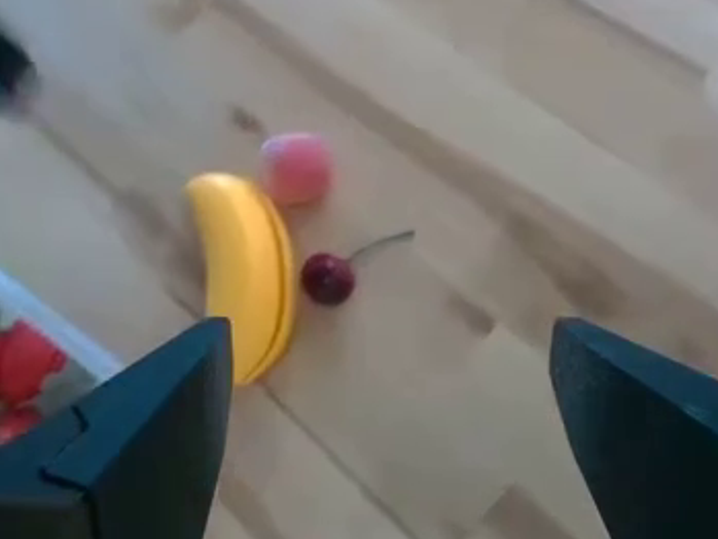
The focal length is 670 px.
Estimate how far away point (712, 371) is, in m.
0.257
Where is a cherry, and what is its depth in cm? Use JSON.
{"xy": [330, 278], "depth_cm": 28.3}
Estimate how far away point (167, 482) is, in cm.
7.5
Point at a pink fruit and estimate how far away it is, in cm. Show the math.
Pixel: (297, 153)
Edges: (294, 133), (300, 203)
Size in pixels = sqrt((300 - 294)^2 + (203 - 133)^2) = 70 px
Physical size: about 3.1 cm
Depth = focal length * physical size / size in pixels = 670 * 3.1 / 70 = 29.7 cm
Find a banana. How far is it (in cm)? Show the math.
Pixel: (241, 227)
Edges: (231, 175), (264, 370)
Size in pixels = sqrt((264 - 231)^2 + (370 - 175)^2) = 198 px
Physical size: about 8.5 cm
Depth = focal length * physical size / size in pixels = 670 * 8.5 / 198 = 28.8 cm
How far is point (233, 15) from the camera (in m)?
0.353
